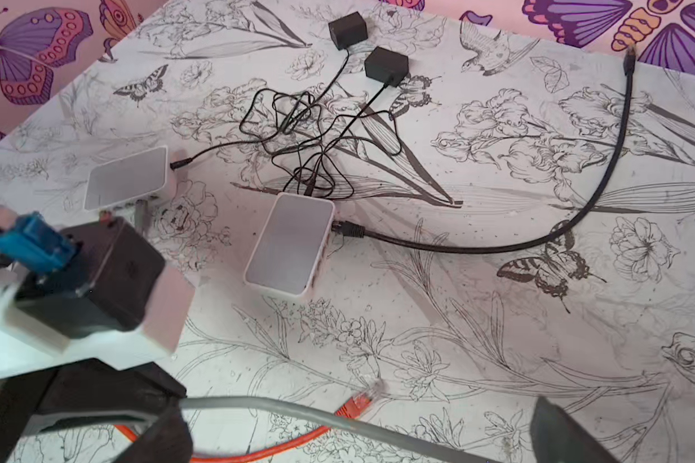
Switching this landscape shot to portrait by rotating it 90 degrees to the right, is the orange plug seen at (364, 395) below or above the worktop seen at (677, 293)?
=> above
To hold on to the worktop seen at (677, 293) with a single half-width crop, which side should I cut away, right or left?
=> left
